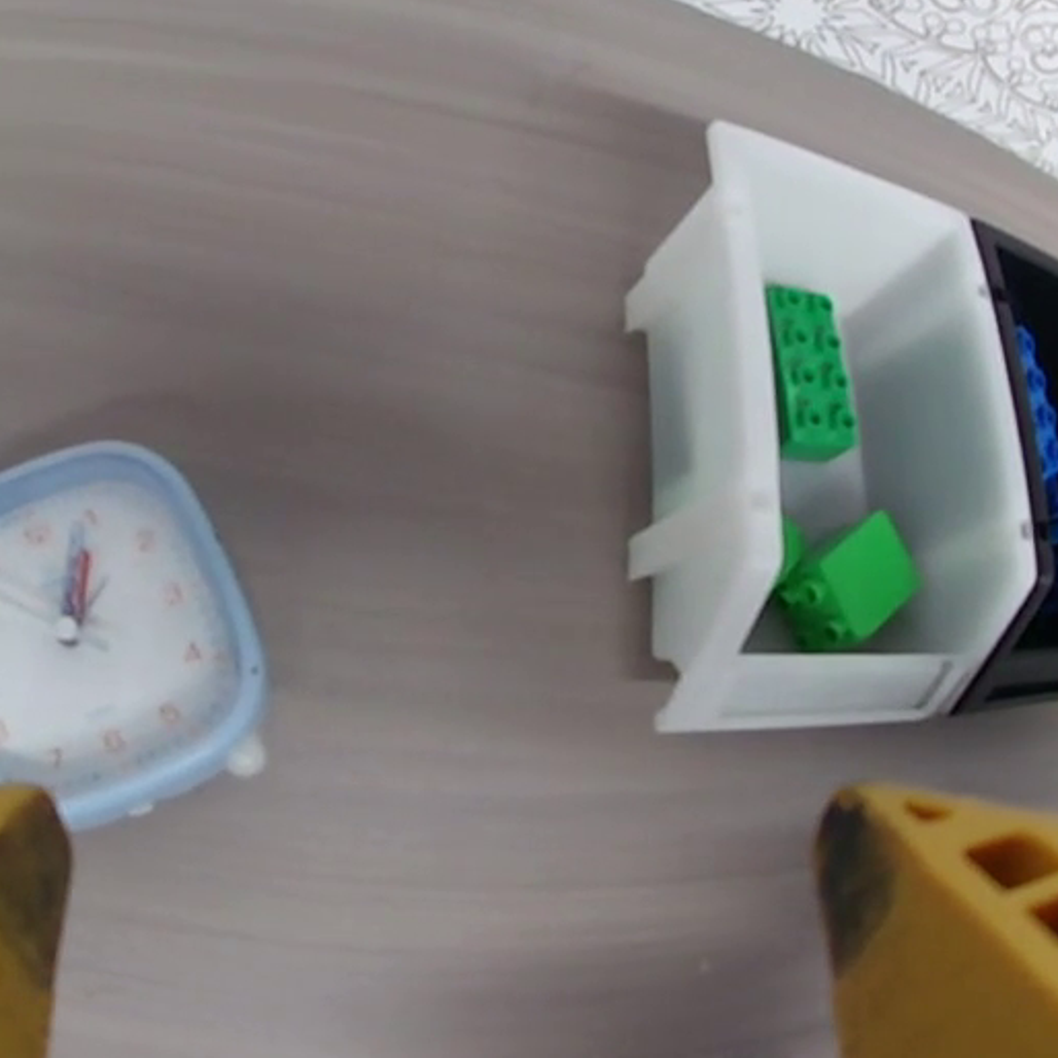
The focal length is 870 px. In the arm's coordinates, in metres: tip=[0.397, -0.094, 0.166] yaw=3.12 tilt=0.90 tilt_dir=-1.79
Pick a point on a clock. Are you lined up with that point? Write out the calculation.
Clock: pixel (77, 630)
Where the gripper would land if lowered straight down: (299, 803)
Offset right in the picture ≈ -0.061 m
Offset up in the picture ≈ 0.041 m
Picture right, in the arm's axes = (cos(yaw), sin(yaw)) = (cos(3.12), sin(3.12)) = (-1.000, 0.022)
Picture up, in the arm's axes = (-sin(yaw), cos(yaw)) = (-0.022, -1.000)
Move = offset right × picture right + offset up × picture up = -0.061 × (-1.000, 0.022) + 0.041 × (-0.022, -1.000) = (0.060, -0.042) m
Target = tip + move = (0.397, -0.094) + (0.060, -0.042) = (0.457, -0.136) m
Distance to move = √(0.060² + (-0.042)²) = 0.073 m
Lined up (within 0.02 m)? 0.073 ≥ 0.02, so no
